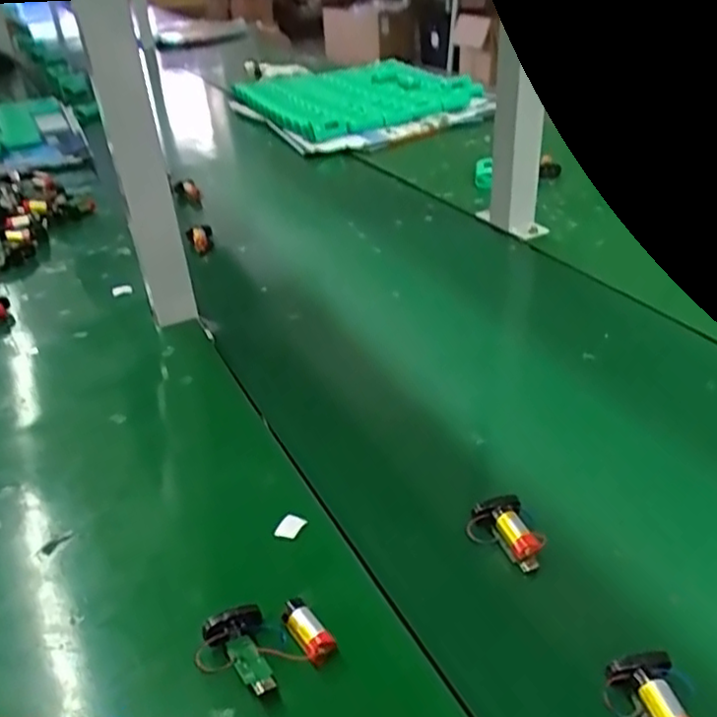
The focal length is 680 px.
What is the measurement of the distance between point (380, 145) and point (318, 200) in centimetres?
14.9

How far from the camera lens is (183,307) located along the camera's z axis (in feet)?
2.27

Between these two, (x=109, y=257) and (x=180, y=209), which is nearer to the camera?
(x=109, y=257)

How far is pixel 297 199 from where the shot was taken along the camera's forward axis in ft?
4.18

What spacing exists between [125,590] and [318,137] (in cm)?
98.4

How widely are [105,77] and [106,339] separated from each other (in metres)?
0.26

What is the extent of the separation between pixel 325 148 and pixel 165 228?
24.60 inches

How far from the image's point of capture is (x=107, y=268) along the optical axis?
0.83 meters

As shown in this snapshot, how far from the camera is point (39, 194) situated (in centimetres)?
97.8

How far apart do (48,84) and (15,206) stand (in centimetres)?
162.0

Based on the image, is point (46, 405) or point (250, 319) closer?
point (46, 405)

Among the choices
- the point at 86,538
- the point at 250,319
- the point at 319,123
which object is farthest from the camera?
the point at 319,123

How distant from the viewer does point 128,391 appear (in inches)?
24.32

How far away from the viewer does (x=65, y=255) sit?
86.5cm

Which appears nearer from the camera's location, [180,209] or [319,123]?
[180,209]

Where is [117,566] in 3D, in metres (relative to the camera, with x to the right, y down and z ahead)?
(-0.155, 0.134, 0.440)

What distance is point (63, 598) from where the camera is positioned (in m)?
0.41

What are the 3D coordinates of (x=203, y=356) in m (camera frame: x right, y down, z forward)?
(-0.149, -0.002, 0.653)

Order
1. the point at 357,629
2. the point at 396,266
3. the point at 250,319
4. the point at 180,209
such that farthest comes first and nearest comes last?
1. the point at 180,209
2. the point at 396,266
3. the point at 250,319
4. the point at 357,629

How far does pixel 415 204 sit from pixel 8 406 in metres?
0.59

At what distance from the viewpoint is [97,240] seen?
2.935ft

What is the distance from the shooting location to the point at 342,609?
0.42 m

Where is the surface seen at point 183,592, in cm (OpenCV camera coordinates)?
(-10.9, 14.6, 42.6)
